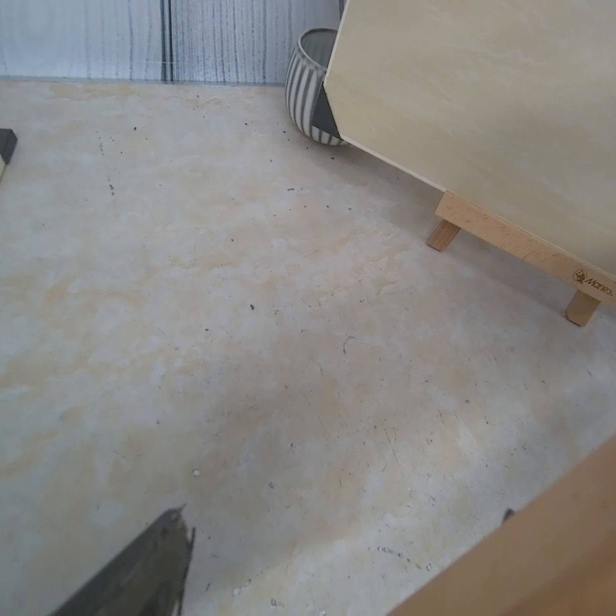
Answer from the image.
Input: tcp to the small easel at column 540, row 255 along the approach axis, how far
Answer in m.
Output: 0.231 meters
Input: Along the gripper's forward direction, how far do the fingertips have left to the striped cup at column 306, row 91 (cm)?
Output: 32.9 centimeters
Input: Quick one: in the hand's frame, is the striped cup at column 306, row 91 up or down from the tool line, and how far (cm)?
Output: Up 12.8 centimeters
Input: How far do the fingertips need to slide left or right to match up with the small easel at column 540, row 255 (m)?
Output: Right 0.179 meters
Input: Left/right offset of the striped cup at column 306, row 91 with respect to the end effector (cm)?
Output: Left 2.7 centimeters
